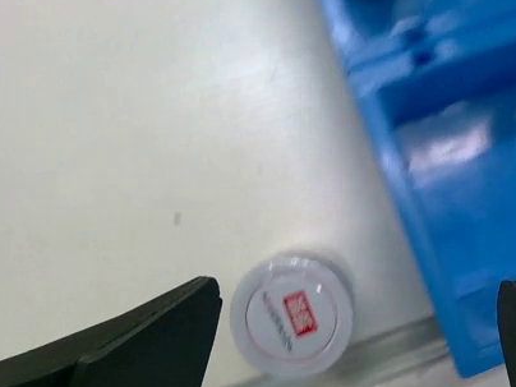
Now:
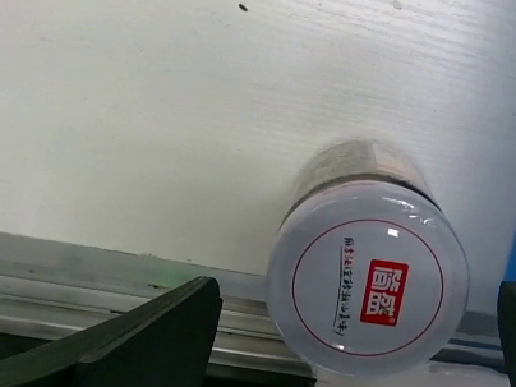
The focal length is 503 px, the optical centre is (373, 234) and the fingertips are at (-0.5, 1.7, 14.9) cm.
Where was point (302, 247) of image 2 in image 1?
[243, 309]
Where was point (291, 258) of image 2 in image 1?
[241, 318]
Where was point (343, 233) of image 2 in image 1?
[260, 291]
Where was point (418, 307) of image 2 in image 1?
[324, 312]
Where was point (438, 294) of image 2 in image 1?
[331, 299]
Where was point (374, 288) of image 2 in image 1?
[293, 313]
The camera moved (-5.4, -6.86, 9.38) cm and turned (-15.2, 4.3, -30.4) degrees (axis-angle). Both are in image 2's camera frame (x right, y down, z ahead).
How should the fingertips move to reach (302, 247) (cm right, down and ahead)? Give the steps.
Same point in image 1: (243, 309)
Lens distortion: small
Corrected for the turn = (243, 309) rotated by (15.2, -4.3, 30.4) degrees = (216, 92)
Disparity in y = 92 − 247 = -155 px
Pixels from centre = 92 − 234 = -142 px
Depth = (focal length × move down − pixels from centre × move ahead) ÷ disparity = (503 × (-6.86) − (-142) × 9.38) ÷ (-155) = (-3450.58 − (-1331.96)) ÷ (-155) = -2118.62 ÷ (-155) = 13.7 cm
Right of the camera = (x − centre x) × depth ÷ focal length = (302 − 373) × 13.7 ÷ 503 = -1.9 cm
Down from the camera = (y − centre y) × depth ÷ focal length = (247 − 234) × 13.7 ÷ 503 = 0.4 cm
From the fingertips = (right, down, depth) − fingertips = (-1.9, 0.4, 13.7) − (-0.5, 1.7, 14.9) = (-1.4, -1.3, -1.2) cm
If I closed now, would that point be between the fingertips? no
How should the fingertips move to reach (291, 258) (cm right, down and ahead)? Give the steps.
Same point in image 1: (241, 318)
Lens distortion: small
Corrected for the turn = (241, 318) rotated by (15.2, -4.3, 30.4) degrees = (210, 99)
Disparity in y = 99 − 258 = -159 px
Pixels from centre = 99 − 234 = -135 px
Depth = (focal length × move down − pixels from centre × move ahead) ÷ disparity = (503 × (-6.86) − (-135) × 9.38) ÷ (-159) = (-3450.58 − (-1266.3)) ÷ (-159) = -2184.28 ÷ (-159) = 13.7 cm
Right of the camera = (x − centre x) × depth ÷ focal length = (291 − 373) × 13.7 ÷ 503 = -2.2 cm
Down from the camera = (y − centre y) × depth ÷ focal length = (258 − 234) × 13.7 ÷ 503 = 0.7 cm
From the fingertips = (right, down, depth) − fingertips = (-2.2, 0.7, 13.7) − (-0.5, 1.7, 14.9) = (-1.7, -1.0, -1.2) cm
If I closed now, would that point be between the fingertips? maybe
